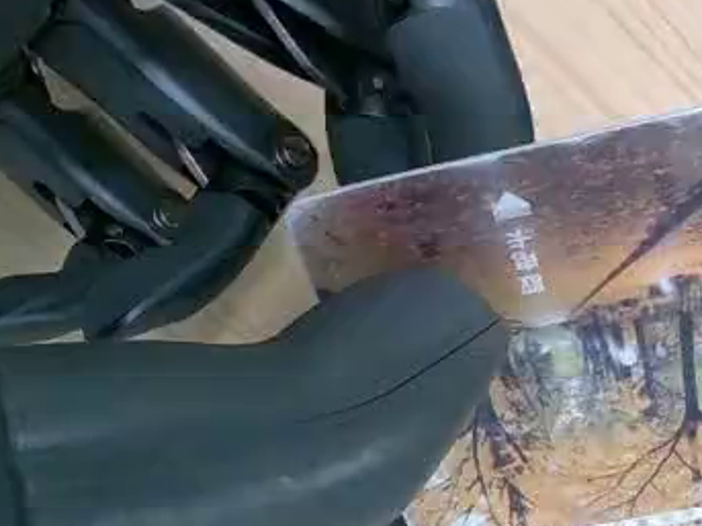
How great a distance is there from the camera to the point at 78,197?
0.541 ft

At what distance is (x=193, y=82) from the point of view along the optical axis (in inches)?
6.26

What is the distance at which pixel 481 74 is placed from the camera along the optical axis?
0.447ft

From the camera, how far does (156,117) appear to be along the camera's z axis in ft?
0.53

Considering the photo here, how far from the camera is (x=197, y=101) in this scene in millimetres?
159

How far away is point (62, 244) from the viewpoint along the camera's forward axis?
182mm

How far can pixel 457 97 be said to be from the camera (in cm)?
13.6

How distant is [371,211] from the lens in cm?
12.8
